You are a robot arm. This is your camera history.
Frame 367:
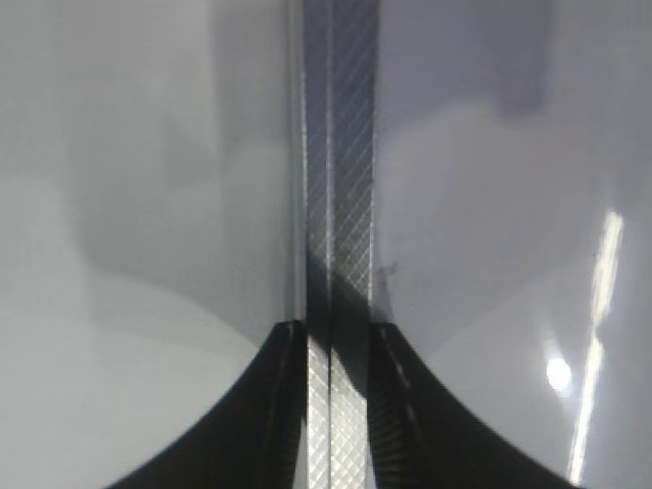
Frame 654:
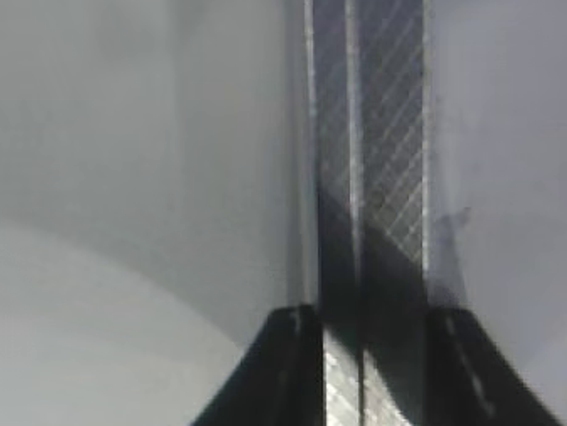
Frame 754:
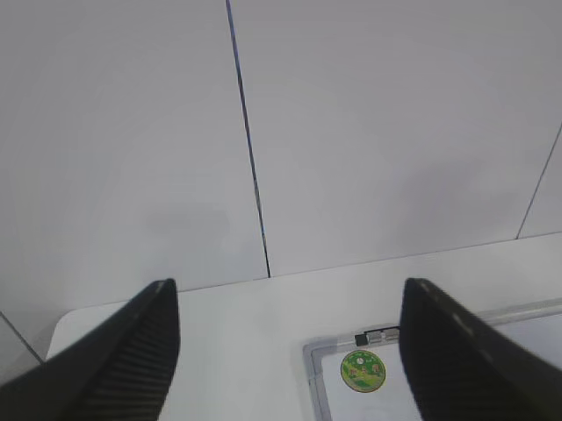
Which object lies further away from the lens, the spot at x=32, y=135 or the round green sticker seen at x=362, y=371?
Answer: The round green sticker seen at x=362, y=371 is more distant.
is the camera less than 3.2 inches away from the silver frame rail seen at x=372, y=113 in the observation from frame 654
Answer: no
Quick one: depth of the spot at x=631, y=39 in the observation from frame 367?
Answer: Somewhere near 5 inches.
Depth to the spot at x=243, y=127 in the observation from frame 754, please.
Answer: Its depth is about 19 inches.
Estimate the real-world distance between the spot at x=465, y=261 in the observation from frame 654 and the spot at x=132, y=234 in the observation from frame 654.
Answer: Roughly 2 inches in a straight line.
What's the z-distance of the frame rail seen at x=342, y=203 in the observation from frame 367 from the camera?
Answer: About 5 inches from the camera.
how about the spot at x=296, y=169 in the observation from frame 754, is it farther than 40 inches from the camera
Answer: no
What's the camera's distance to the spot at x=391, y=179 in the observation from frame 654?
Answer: It's 5 inches away.
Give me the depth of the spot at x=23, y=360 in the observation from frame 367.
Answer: Roughly 5 inches.
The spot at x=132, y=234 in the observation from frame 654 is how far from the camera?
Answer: The depth is 5 inches.
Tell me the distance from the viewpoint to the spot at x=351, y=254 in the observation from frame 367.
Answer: That's 5 inches.
